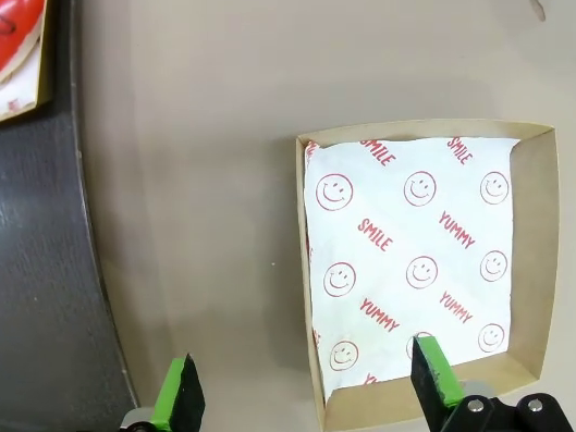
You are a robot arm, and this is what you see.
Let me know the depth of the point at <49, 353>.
Approximately 19.1 centimetres.
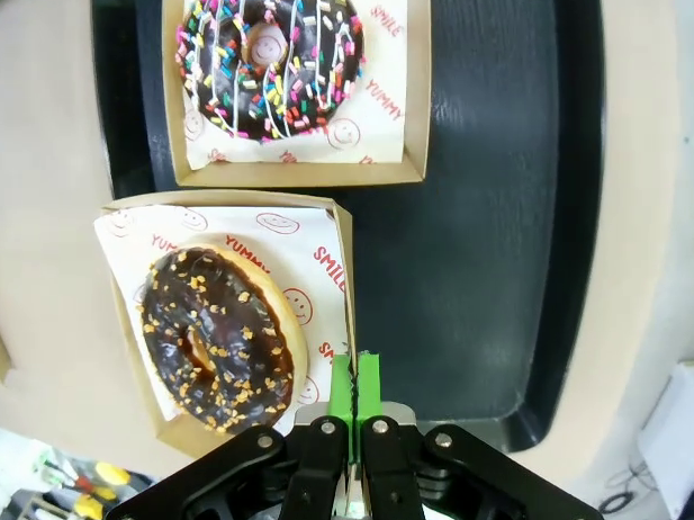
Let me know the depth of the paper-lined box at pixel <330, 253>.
Approximately 14.7 centimetres.
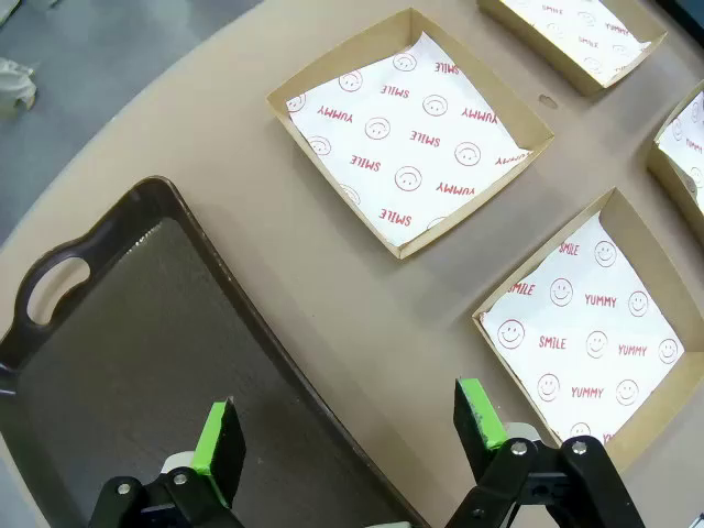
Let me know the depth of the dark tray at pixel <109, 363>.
Approximately 25.8 centimetres.
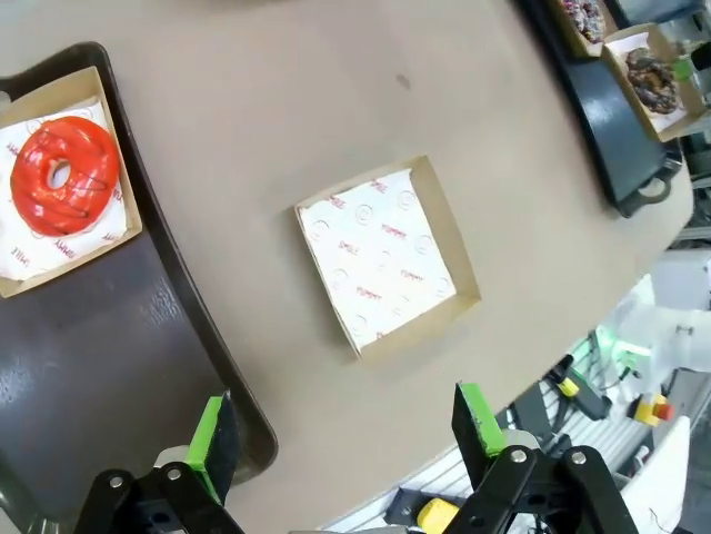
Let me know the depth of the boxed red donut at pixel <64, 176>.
Approximately 23.3 centimetres.
